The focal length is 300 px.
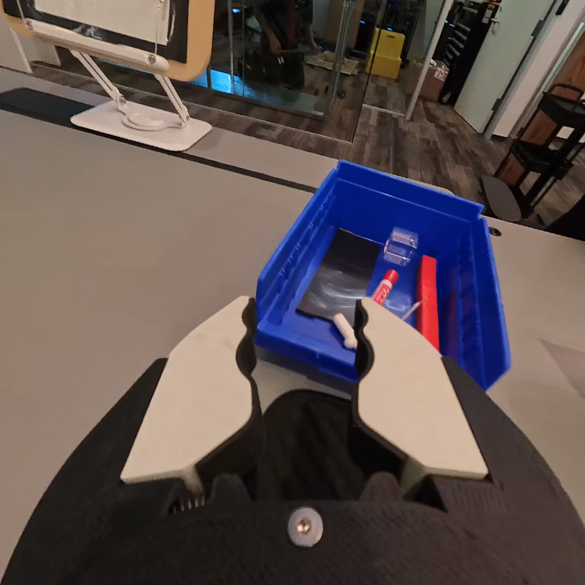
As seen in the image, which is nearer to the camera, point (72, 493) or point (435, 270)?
point (72, 493)

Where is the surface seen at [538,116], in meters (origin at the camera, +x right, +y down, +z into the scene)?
(1.809, -1.271, 2.238)

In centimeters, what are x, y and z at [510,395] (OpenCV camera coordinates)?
(27.4, 13.2, 35.5)

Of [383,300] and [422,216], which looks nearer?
[383,300]

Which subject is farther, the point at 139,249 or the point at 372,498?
the point at 139,249

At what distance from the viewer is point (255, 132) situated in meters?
2.663

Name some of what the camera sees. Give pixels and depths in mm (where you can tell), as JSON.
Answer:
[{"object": "red marker", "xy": [386, 285], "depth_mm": 394}, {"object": "clear box", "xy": [399, 246]}, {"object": "grey table", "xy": [85, 248], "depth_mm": 398}, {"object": "red bar", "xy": [428, 298], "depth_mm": 384}, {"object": "blue bin", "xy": [476, 287], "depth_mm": 325}, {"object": "white stick", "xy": [343, 328], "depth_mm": 340}]

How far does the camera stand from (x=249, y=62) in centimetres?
362.0

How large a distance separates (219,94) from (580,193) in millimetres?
3603

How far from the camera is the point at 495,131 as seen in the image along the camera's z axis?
3479mm

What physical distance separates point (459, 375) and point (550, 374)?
442 millimetres

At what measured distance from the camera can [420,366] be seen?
85mm

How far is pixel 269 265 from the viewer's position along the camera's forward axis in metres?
0.265

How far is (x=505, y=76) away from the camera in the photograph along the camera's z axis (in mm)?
3326

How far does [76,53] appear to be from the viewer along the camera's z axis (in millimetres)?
566

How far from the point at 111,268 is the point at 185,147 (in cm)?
34.3

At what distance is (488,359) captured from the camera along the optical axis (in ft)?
0.817

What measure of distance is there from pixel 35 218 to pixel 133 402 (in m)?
0.468
